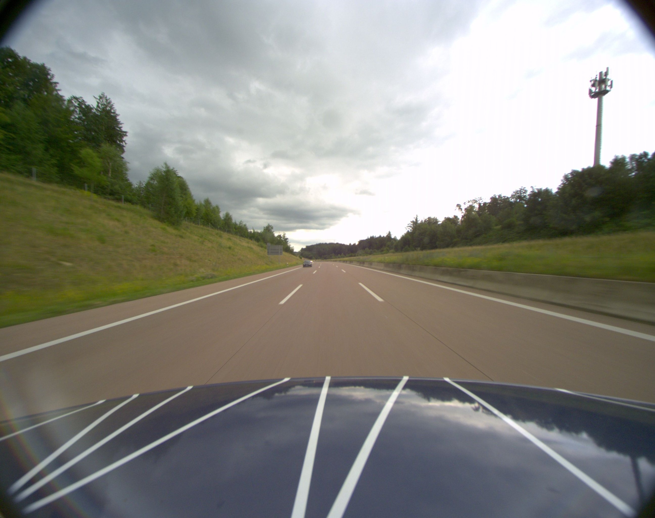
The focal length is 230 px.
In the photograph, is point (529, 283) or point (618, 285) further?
point (529, 283)

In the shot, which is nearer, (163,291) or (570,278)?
(570,278)

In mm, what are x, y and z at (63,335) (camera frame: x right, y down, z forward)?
(-6576, 1812, 5692)

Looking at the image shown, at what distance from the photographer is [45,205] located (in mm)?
19101

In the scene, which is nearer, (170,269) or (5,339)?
(5,339)

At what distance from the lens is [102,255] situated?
16598 mm

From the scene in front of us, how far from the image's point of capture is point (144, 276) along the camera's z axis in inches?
668

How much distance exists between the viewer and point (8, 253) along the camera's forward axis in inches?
466

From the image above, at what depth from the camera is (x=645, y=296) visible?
4785mm

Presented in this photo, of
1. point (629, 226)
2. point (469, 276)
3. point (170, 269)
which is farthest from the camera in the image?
point (629, 226)

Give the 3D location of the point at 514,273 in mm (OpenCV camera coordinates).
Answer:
(6864, 430, 8491)

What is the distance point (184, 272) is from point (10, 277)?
11096mm

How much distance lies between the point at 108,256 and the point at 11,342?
1481 cm

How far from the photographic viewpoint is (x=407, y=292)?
34.3ft

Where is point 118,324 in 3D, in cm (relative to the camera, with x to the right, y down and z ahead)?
(-590, 177, 647)

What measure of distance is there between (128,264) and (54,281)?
5.87 meters

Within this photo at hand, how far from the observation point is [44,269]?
1202cm

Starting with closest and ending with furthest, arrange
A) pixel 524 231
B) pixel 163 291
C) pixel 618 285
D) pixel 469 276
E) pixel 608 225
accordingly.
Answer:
pixel 618 285 < pixel 469 276 < pixel 163 291 < pixel 608 225 < pixel 524 231

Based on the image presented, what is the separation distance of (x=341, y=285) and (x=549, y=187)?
64.0 metres

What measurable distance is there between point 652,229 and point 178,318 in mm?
54266

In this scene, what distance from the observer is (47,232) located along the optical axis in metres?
15.5

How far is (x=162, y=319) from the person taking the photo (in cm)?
696

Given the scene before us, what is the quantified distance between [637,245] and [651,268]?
3265 centimetres
